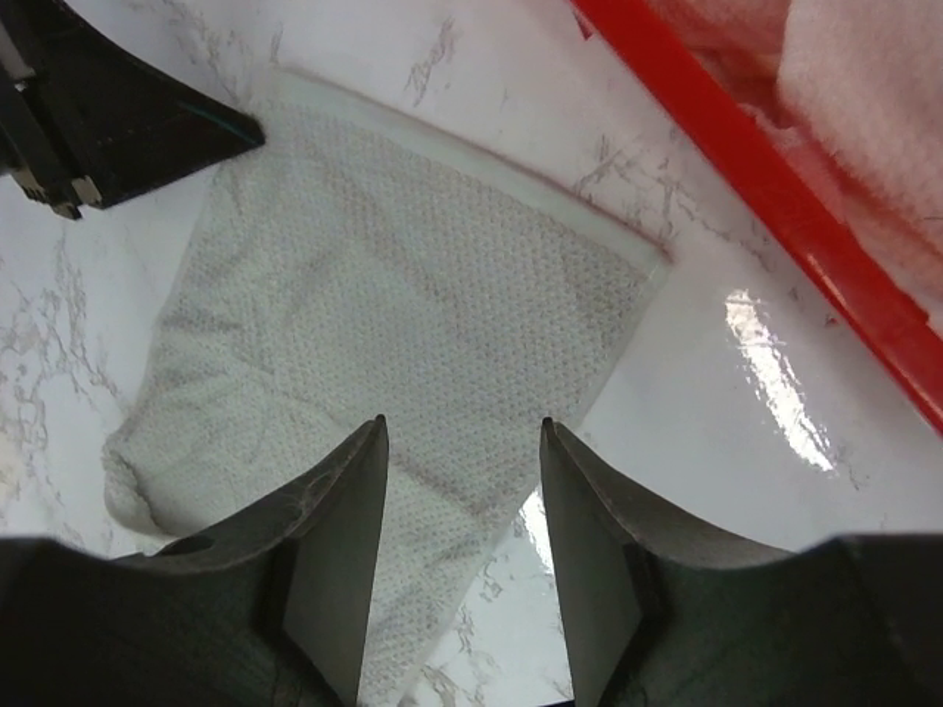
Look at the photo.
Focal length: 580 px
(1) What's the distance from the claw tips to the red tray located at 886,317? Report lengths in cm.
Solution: 11.4 centimeters.
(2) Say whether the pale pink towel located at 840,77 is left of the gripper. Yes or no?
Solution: No.
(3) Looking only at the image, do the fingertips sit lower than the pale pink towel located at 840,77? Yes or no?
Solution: Yes.
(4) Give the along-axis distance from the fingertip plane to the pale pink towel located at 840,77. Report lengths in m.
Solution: 0.069 meters.
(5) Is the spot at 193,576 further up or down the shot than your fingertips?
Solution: Down.
